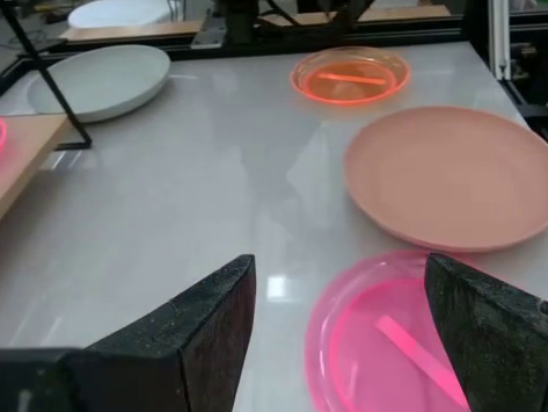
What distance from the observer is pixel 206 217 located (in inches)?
14.21

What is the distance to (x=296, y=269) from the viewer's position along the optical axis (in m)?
0.305

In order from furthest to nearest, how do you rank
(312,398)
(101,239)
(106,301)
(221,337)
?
1. (101,239)
2. (106,301)
3. (312,398)
4. (221,337)

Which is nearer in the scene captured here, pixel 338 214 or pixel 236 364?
pixel 236 364

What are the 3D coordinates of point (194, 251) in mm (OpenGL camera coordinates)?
(-69, -39, -334)

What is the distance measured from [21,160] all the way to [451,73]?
20.18 inches

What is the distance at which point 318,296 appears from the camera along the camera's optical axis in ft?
0.935

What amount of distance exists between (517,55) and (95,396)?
2.321ft

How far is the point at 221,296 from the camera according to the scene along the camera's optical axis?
7.9 centimetres

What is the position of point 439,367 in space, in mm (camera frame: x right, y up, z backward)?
(107, -104, -232)

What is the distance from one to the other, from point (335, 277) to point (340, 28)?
1.408ft

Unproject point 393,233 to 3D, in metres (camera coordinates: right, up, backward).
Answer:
(0.095, -0.022, -0.290)

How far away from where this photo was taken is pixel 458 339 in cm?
8.4

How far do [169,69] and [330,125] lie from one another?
11.79 inches

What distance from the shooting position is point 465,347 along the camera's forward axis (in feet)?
0.266

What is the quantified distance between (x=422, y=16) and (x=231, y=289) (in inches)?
26.64

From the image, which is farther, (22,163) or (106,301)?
(22,163)

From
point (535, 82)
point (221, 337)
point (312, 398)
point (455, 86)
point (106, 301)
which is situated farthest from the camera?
point (535, 82)

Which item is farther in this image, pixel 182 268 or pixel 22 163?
pixel 22 163

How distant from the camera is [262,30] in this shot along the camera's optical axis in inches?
23.86

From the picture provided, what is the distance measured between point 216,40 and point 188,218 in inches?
14.58

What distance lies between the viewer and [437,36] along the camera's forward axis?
55.6 cm

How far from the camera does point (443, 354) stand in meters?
0.237
